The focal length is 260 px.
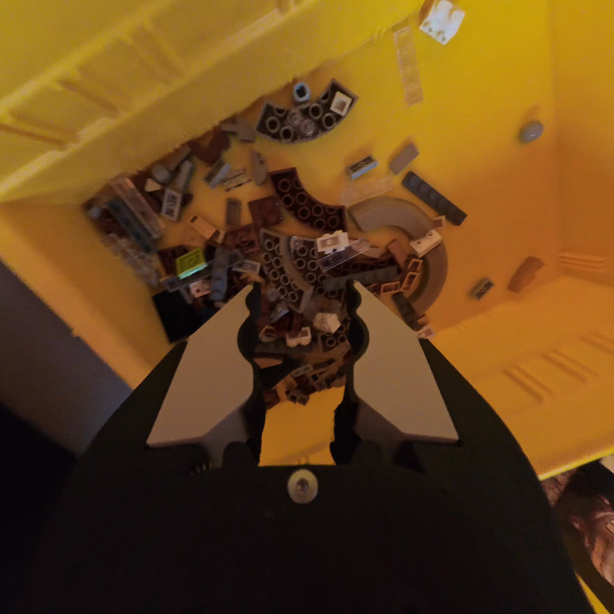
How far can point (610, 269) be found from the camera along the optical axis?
160 millimetres

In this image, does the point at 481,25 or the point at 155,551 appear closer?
the point at 155,551

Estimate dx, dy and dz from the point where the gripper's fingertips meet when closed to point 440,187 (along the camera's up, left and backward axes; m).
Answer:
(0.060, -0.083, -0.004)

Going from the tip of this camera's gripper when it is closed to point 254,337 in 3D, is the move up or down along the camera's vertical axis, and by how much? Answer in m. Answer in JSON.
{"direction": "down", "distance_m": 0.026}

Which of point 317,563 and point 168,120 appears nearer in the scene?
point 317,563

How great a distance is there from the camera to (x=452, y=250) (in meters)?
0.173

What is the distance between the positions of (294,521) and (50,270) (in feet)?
0.453

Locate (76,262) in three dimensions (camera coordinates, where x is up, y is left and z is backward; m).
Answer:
(0.021, 0.111, -0.124)

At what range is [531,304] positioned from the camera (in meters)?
0.182

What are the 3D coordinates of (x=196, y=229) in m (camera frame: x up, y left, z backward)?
(0.045, 0.064, -0.149)

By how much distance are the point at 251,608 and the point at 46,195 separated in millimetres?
165

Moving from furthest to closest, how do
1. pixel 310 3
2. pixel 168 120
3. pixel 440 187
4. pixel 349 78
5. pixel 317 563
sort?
pixel 440 187 > pixel 349 78 > pixel 168 120 > pixel 310 3 > pixel 317 563

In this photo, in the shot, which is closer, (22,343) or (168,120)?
(168,120)

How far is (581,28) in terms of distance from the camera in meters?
0.122

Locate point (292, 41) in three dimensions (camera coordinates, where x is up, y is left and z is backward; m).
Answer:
(0.106, 0.006, -0.102)

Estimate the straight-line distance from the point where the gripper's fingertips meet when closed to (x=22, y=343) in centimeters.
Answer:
19.5

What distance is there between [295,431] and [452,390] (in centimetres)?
13.9

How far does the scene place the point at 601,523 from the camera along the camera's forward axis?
0.728 ft

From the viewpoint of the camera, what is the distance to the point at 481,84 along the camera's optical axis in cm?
13.9

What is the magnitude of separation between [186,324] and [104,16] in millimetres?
128

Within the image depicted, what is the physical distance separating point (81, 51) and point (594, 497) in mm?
423

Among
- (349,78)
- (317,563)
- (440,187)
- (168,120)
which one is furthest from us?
(440,187)

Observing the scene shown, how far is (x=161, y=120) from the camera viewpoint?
0.358ft

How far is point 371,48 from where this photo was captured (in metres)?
0.129

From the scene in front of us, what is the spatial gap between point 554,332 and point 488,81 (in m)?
0.148

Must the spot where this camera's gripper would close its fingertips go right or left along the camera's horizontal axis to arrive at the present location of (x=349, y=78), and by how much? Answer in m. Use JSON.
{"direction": "right", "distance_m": 0.023}

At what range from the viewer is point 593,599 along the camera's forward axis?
24.1 cm
